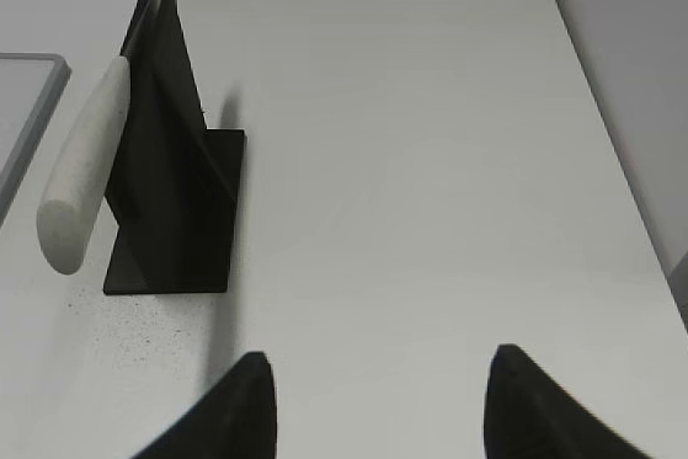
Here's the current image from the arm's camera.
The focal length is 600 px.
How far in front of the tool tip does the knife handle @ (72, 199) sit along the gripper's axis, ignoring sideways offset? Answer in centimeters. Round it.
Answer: 14
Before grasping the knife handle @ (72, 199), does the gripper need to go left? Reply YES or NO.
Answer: YES.
